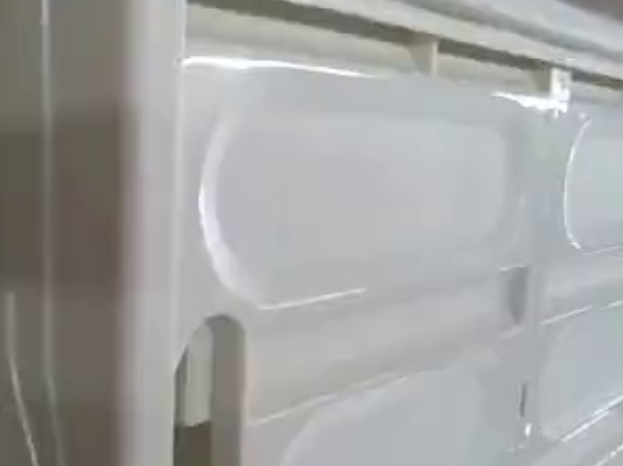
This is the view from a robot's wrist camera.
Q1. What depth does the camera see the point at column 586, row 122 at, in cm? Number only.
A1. 33.2

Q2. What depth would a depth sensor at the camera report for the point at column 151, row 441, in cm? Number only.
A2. 14.1

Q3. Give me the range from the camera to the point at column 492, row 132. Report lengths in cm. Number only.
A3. 27.0

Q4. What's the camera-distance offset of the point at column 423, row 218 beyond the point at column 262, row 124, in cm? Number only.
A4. 6.1

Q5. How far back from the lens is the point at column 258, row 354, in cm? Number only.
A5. 18.8

